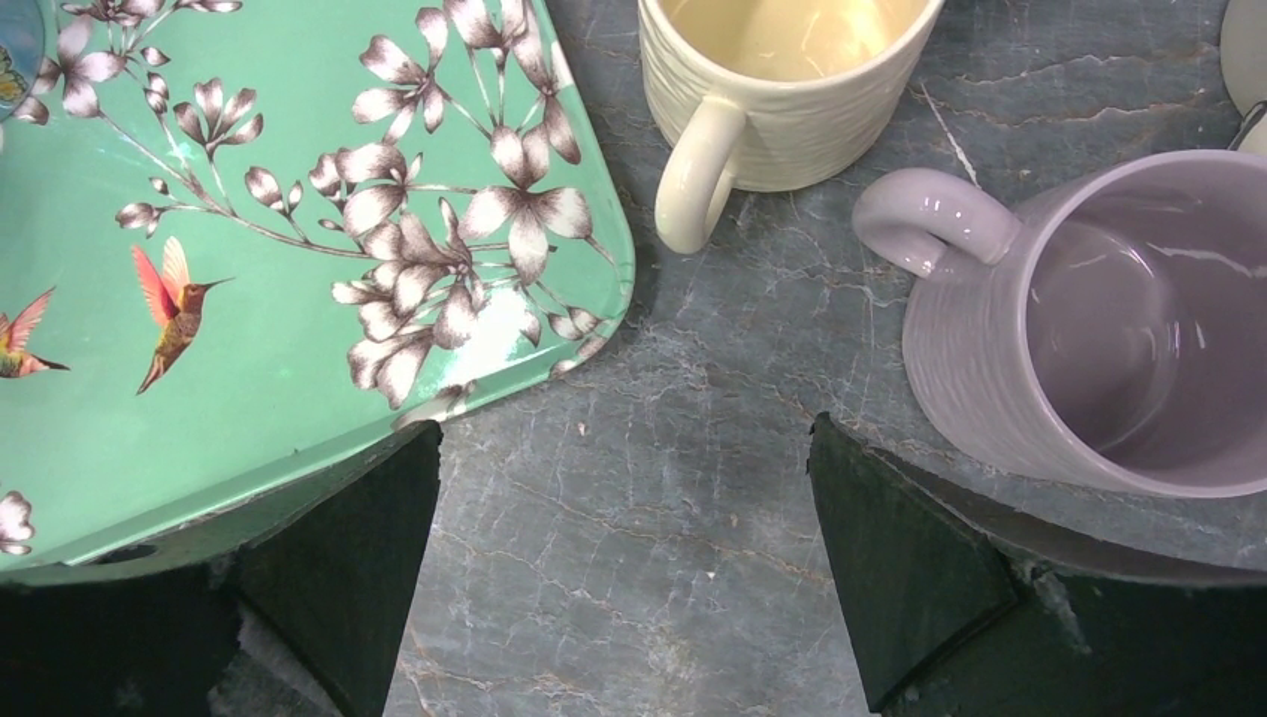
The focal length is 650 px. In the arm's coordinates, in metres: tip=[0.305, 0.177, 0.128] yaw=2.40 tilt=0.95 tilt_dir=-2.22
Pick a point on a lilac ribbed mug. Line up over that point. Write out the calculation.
Lilac ribbed mug: at (1107, 330)
Spot straight below the gripper: (663, 418)
Error right in the image ≈ 0.172 m
Error up in the image ≈ 0.034 m
Image right, in the arm's axes = (cos(yaw), sin(yaw)) = (cos(2.40), sin(2.40)) = (-0.737, 0.675)
Image up, in the arm's axes = (-sin(yaw), cos(yaw)) = (-0.675, -0.737)
Move = error right × image right + error up × image up = 0.172 × (-0.737, 0.675) + 0.034 × (-0.675, -0.737) = (-0.150, 0.091) m
Goal = tip + move = (0.305, 0.177) + (-0.150, 0.091) = (0.155, 0.268) m
Distance to move = √((-0.150)² + 0.091²) = 0.175 m
Lined up already (within 0.02 m)? 0.175 ≥ 0.02, so no
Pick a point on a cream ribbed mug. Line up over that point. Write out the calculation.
Cream ribbed mug: at (779, 90)
Spot straight below the gripper: (663, 418)
Error right in the image ≈ 0.040 m
Error up in the image ≈ 0.095 m
Image right, in the arm's axes = (cos(yaw), sin(yaw)) = (cos(2.40), sin(2.40)) = (-0.737, 0.675)
Image up, in the arm's axes = (-sin(yaw), cos(yaw)) = (-0.675, -0.737)
Move = error right × image right + error up × image up = 0.040 × (-0.737, 0.675) + 0.095 × (-0.675, -0.737) = (-0.094, -0.043) m
Goal = tip + move = (0.305, 0.177) + (-0.094, -0.043) = (0.211, 0.134) m
Distance to move = √((-0.094)² + (-0.043)²) = 0.103 m
Lined up already (within 0.02 m)? 0.103 ≥ 0.02, so no
